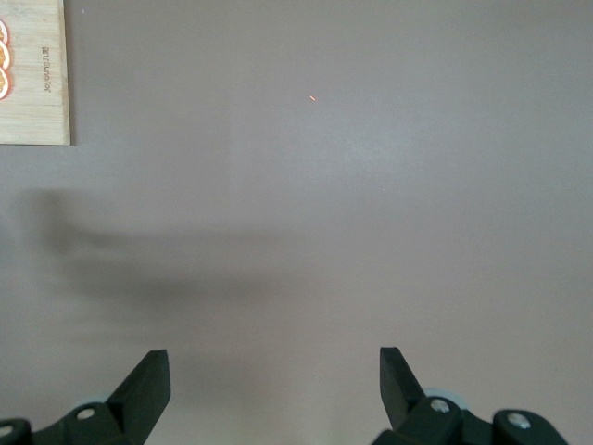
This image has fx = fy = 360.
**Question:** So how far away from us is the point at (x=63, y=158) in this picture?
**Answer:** About 60.9 centimeters

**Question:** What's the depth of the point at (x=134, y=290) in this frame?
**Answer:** About 63.8 centimeters

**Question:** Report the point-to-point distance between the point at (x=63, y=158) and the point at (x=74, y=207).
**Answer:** About 8.5 centimeters

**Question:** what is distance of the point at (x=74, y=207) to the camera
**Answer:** About 62.0 centimeters

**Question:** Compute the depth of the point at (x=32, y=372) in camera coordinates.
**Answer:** About 65.9 centimeters

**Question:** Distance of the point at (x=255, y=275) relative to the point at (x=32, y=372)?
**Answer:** About 45.5 centimeters

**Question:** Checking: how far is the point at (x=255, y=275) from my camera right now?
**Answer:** About 63.4 centimeters

